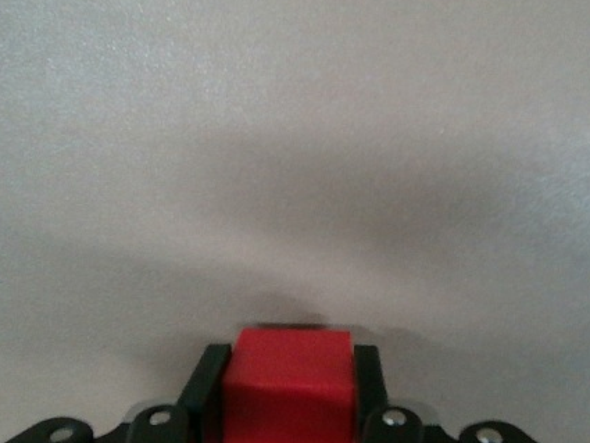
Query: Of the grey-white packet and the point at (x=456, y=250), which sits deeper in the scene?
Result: No grey-white packet in view, so I can't say.
